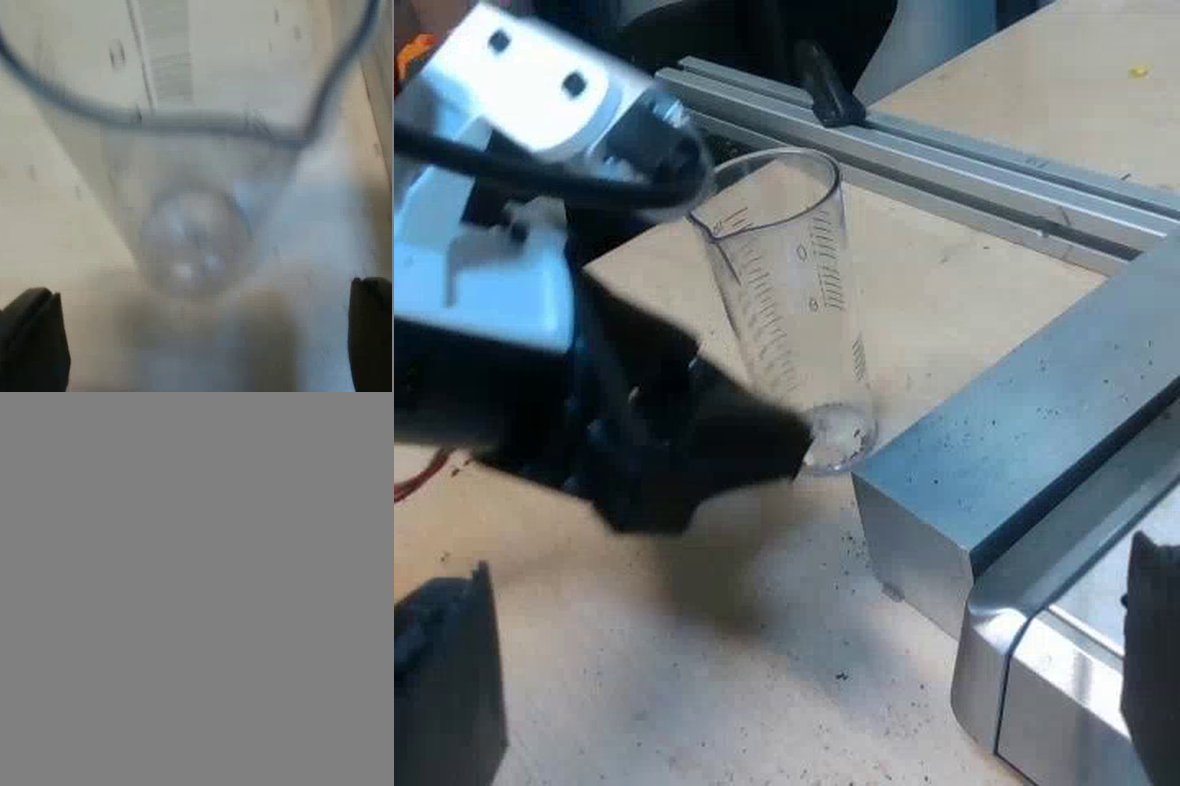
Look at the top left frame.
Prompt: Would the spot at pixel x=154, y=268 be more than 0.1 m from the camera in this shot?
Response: Yes.

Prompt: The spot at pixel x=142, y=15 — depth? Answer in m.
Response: 0.219 m.

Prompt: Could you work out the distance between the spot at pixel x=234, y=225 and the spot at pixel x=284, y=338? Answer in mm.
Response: 40 mm.

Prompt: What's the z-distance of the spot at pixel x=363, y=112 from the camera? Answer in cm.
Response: 19.7 cm.

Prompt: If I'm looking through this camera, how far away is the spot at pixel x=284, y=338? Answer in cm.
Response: 16.2 cm.

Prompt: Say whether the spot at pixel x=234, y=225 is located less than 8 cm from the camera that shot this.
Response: No.

